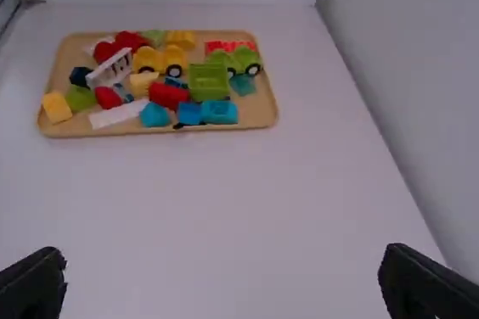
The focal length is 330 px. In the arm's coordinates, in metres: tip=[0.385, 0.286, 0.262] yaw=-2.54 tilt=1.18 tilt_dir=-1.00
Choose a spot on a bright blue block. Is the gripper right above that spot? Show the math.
Bright blue block: at (189, 116)
Going straight down, the gripper lands: below the image
Error right in the image ~ -0.031 m
Error up in the image ~ 0.328 m
Image right, in the arm's axes = (cos(yaw), sin(yaw)) = (cos(-2.54), sin(-2.54)) = (-0.824, -0.566)
Image up, in the arm's axes = (-sin(yaw), cos(yaw)) = (0.566, -0.824)
Move = error right * image right + error up * image up = -0.031 * (-0.824, -0.566) + 0.328 * (0.566, -0.824) = (0.211, -0.253) m
New position = tip + move = (0.385, 0.286) + (0.211, -0.253) = (0.596, 0.033) m
Length of the move = sqrt(0.211**2 + (-0.253)**2) = 0.329 m
Lined up (within 0.02 m)? 0.329 >= 0.02, so no
